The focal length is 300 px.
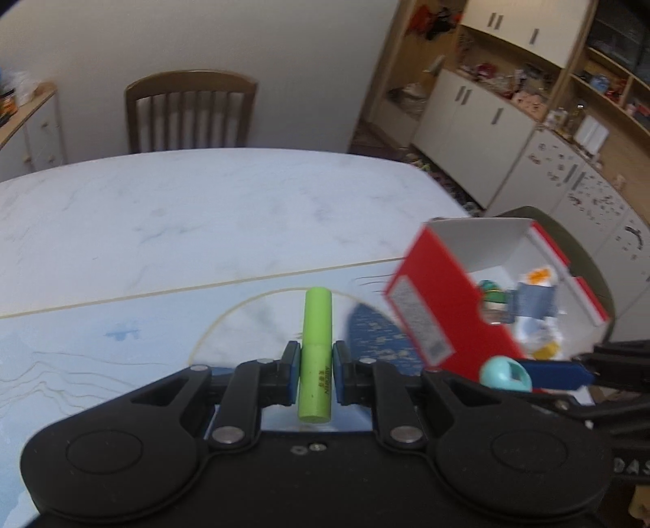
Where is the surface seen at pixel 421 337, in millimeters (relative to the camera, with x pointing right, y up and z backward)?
(108, -65, -307)

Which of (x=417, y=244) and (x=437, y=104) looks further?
(x=437, y=104)

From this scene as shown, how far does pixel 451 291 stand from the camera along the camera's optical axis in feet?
0.856

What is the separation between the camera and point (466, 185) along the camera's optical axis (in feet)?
6.862

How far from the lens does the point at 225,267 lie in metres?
0.325

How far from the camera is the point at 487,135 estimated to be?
70.63 inches

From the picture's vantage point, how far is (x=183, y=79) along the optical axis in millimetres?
755

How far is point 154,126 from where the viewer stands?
0.844 metres

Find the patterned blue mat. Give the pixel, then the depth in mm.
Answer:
(122, 353), 227 mm

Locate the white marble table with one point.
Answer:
[203,215]

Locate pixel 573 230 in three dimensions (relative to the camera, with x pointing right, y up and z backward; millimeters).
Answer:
(1569, 291, -1364)

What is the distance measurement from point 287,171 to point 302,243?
0.175 m

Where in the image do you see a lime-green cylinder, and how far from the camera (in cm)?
[316, 357], 15.3 cm

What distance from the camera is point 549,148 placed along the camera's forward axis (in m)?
1.389

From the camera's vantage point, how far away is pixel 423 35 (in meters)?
2.158

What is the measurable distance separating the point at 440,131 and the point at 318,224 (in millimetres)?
2322

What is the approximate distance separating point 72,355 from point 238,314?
0.579ft

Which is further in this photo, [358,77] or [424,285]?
[358,77]

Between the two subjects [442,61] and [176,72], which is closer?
[176,72]

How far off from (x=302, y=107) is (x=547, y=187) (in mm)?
1580
